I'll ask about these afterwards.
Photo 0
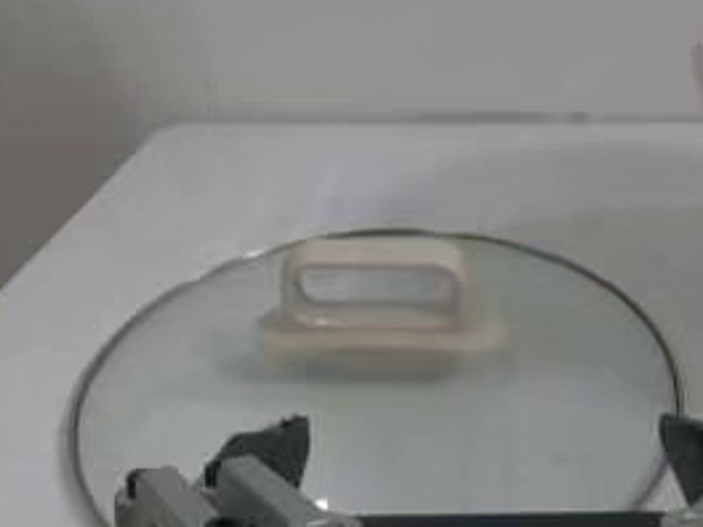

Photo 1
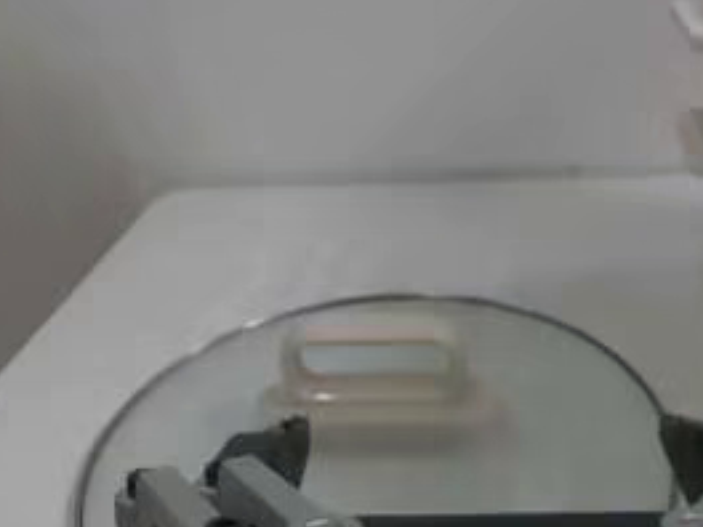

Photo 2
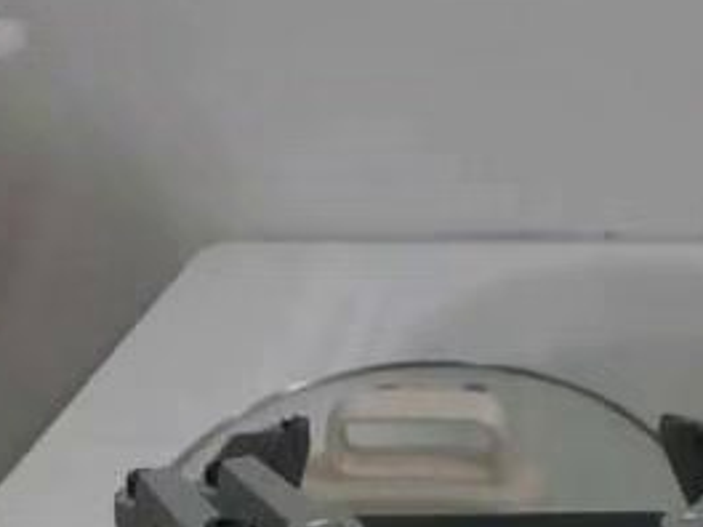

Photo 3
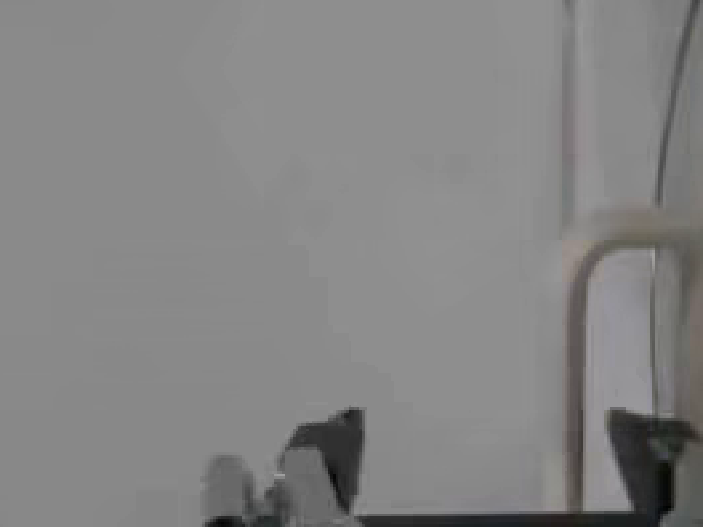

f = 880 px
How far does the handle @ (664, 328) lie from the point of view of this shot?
13.8 inches
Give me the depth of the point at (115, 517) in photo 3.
24.8 inches
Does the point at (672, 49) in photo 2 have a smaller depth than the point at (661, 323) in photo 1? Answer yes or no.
no
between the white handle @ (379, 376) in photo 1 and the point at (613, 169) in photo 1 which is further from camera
the point at (613, 169) in photo 1
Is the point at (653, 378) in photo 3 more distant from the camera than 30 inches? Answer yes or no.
no
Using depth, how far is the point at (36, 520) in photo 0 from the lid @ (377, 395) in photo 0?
6.0 inches
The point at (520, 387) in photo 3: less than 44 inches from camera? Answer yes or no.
yes
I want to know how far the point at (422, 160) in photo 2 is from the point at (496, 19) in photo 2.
5.3 inches
